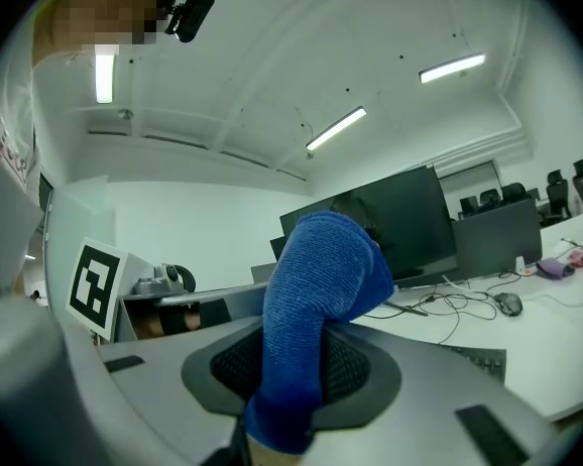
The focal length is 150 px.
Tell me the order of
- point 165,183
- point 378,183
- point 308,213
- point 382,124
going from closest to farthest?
1. point 378,183
2. point 308,213
3. point 165,183
4. point 382,124

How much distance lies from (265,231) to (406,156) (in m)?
3.146

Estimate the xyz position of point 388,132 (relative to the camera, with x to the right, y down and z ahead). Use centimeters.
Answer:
(202.3, -212.9, 256.9)

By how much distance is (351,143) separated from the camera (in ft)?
10.403

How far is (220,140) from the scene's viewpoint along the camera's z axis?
2.432 metres

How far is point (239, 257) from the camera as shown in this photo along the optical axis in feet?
7.530

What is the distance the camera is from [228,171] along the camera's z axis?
2.706 meters

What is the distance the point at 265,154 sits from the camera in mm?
3329

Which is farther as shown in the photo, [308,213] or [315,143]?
[315,143]

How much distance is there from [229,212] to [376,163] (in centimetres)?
311.1

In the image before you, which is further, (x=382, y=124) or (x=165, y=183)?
(x=382, y=124)

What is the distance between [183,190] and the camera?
6.660 ft

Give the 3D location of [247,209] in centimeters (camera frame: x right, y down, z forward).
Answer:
(-79.6, -43.5, 270.0)

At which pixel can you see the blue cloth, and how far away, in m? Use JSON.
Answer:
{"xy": [313, 308], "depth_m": 0.081}

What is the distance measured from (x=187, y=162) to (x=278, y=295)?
302.3cm

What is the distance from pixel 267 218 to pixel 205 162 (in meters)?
1.566

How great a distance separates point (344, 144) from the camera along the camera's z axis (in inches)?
127.08

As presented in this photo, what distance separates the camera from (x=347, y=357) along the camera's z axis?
0.202 ft
